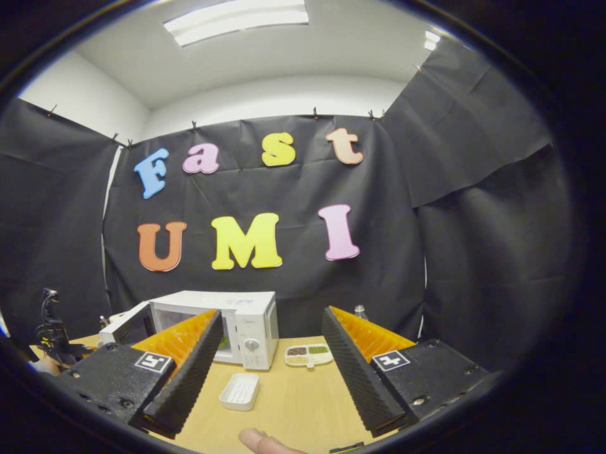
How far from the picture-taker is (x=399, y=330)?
2.747 ft

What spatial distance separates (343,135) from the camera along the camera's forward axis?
1.113 meters

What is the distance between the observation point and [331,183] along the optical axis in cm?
103.5

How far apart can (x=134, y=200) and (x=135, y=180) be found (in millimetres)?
164

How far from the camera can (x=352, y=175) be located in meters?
1.048

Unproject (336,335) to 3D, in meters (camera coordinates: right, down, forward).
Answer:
(0.026, 0.082, 0.118)

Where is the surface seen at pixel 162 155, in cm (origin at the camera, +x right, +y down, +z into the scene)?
(-87.5, -54.3, 99.2)

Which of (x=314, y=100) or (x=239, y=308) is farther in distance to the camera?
(x=314, y=100)

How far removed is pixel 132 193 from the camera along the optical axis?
90.8 centimetres

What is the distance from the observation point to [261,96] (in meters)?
1.527

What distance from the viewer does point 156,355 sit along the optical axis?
0.188 feet

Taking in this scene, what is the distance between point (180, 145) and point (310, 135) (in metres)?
0.841

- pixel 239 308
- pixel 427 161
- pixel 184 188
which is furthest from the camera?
pixel 184 188

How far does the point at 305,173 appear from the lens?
1.051 metres

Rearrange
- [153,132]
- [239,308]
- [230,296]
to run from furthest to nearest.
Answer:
[153,132] > [230,296] > [239,308]

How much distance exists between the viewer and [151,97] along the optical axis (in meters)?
1.370

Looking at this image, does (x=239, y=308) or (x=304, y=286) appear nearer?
(x=239, y=308)

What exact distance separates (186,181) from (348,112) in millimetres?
1208

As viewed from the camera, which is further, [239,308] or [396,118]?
[396,118]

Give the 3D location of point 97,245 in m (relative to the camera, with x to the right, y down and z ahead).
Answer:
(-1.175, 0.119, 0.708)

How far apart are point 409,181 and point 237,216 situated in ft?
3.122

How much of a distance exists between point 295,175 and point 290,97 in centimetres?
115.3

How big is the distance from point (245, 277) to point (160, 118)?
214.2cm
